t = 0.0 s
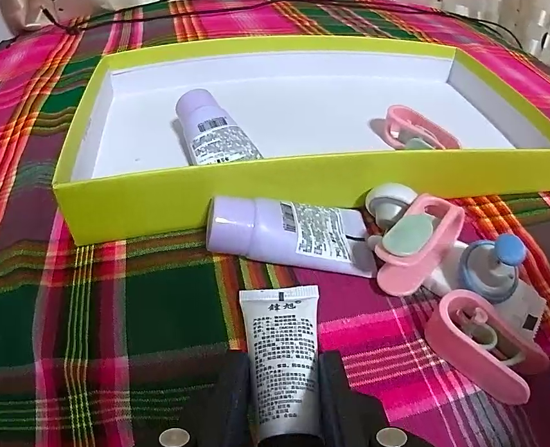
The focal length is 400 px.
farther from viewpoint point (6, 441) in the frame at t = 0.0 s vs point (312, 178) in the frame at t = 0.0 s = point (312, 178) in the frame at t = 0.0 s
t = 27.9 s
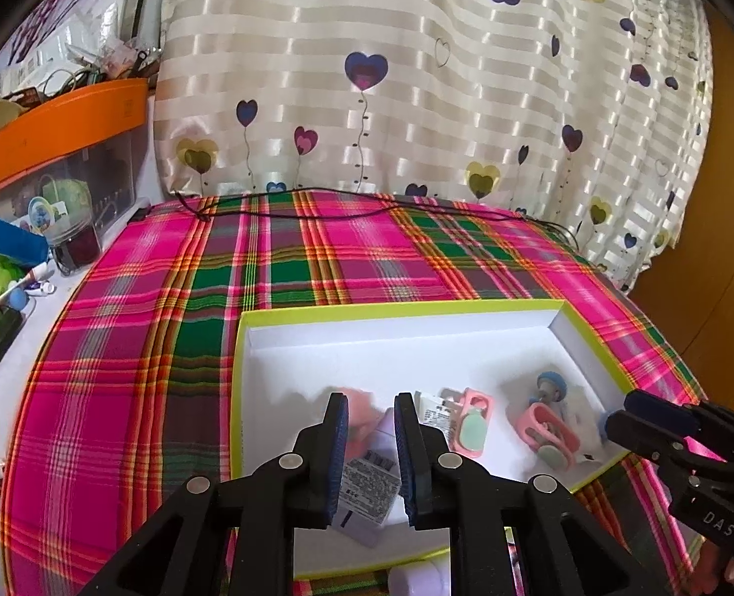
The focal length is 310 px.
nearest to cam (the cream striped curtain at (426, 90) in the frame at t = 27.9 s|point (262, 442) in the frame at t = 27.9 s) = point (262, 442) in the frame at t = 27.9 s
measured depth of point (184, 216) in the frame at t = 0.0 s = 16.7 centimeters
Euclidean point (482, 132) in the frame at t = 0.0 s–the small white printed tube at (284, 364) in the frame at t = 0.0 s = 23.0 centimeters
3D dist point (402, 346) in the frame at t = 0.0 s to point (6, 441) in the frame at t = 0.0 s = 15.0 centimeters
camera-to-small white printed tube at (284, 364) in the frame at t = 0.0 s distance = 10.7 centimeters
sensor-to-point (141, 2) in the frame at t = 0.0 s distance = 49.3 centimeters
